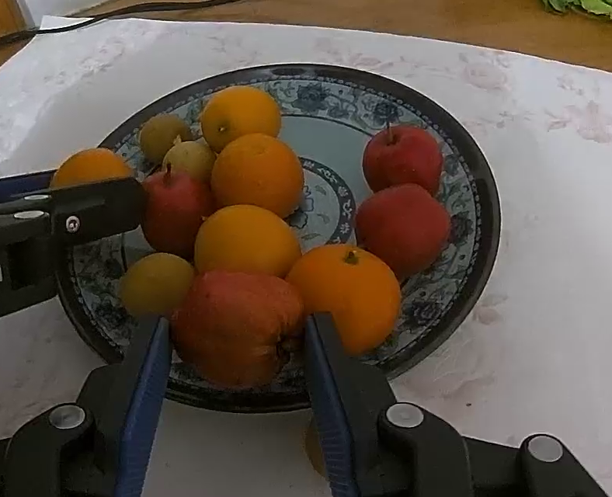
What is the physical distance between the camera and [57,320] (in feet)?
0.56

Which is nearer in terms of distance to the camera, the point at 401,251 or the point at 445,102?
the point at 401,251

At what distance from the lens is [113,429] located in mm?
75

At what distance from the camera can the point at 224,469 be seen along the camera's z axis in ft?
0.45

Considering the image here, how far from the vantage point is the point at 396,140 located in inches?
6.76

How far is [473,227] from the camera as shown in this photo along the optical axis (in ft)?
0.55

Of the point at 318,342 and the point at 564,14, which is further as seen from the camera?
the point at 564,14

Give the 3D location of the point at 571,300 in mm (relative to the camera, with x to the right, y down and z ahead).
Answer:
(101, 21, 161)

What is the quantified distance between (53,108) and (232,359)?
243 mm

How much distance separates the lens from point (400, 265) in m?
0.15

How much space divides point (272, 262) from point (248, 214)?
0.02 m

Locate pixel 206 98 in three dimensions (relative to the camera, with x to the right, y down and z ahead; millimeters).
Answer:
(-49, -76, 231)

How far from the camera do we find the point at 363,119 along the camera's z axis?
0.725 ft

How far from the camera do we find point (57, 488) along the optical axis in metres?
0.06

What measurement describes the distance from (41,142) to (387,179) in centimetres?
20.3

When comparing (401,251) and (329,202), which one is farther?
(329,202)

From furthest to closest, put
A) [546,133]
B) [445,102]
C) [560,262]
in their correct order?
[445,102] → [546,133] → [560,262]

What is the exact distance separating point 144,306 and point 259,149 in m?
0.07

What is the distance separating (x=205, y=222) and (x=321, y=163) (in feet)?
0.23

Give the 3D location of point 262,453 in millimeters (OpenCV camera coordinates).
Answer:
(-12, 64, 139)

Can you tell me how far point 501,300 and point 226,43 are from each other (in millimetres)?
247

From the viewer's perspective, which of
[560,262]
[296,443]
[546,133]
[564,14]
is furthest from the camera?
[564,14]

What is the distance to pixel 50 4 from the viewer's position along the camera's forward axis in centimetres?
37.5
